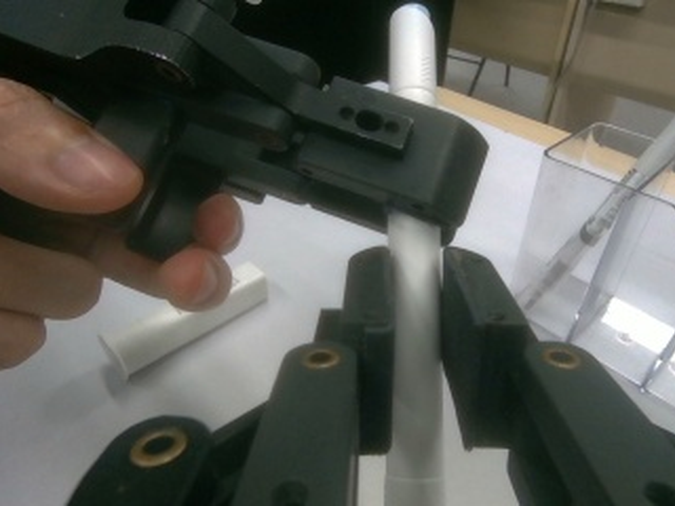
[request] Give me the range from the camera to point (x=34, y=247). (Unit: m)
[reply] 0.115 m
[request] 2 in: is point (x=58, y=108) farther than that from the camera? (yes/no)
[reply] yes
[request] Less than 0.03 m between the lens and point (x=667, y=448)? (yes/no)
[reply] no
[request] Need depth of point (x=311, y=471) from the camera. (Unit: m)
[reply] 0.047 m
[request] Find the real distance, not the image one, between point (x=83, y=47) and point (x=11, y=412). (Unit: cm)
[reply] 20.9 cm
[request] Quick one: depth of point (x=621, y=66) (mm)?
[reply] 1443 mm
